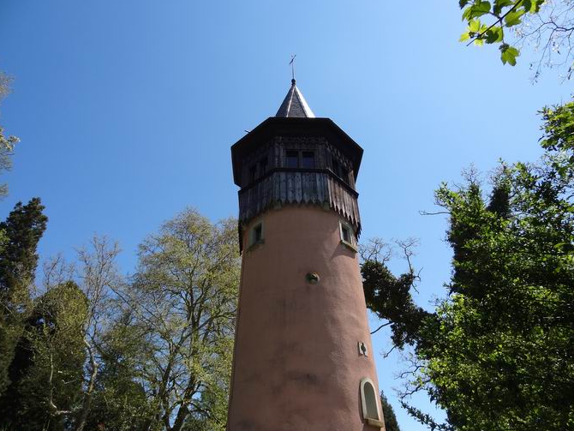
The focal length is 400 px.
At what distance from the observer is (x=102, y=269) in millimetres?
22099

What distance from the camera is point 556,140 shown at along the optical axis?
7.97 meters

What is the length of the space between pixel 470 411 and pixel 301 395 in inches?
160

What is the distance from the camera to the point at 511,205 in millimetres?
10029

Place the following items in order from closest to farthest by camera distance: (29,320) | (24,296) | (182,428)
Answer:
(182,428) < (24,296) < (29,320)

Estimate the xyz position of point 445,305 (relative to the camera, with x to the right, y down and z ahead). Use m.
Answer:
(4.66, 2.65, 11.84)

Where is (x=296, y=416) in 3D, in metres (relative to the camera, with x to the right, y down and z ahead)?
(0.24, 4.94, 9.89)

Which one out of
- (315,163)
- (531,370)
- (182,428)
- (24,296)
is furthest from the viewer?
(24,296)

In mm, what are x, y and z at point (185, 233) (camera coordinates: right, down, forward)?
(-5867, 1036, 23173)

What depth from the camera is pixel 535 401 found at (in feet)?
25.7

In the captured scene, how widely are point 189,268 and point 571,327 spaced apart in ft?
56.2

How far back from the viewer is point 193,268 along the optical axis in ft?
68.6

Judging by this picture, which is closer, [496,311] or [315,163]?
[496,311]

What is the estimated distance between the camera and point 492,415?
902 centimetres

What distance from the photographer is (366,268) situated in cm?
2085

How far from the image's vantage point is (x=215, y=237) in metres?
23.5

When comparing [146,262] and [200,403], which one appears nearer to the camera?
[200,403]

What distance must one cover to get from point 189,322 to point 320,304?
10.4 metres

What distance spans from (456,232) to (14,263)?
29504 millimetres

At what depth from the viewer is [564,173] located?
7.81 meters

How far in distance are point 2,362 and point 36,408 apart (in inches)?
165

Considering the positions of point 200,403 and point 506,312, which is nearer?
point 506,312

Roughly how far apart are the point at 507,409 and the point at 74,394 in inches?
803
